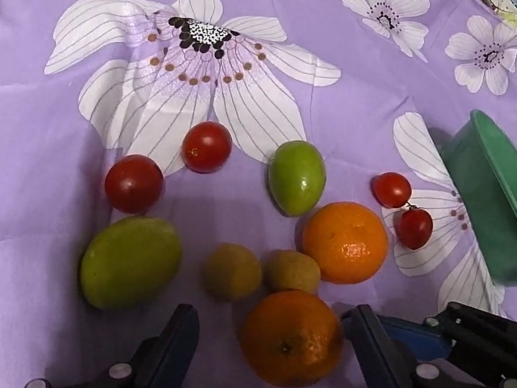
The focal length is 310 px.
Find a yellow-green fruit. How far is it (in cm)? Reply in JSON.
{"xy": [232, 269], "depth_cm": 13.2}
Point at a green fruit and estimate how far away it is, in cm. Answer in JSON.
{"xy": [126, 265], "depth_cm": 9.9}
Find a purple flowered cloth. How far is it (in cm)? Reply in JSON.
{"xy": [78, 36], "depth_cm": 13.6}
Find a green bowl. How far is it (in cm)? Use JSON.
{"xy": [509, 215], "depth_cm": 20.0}
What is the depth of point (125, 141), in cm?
14.7
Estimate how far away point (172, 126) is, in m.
0.17
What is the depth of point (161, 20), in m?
0.17
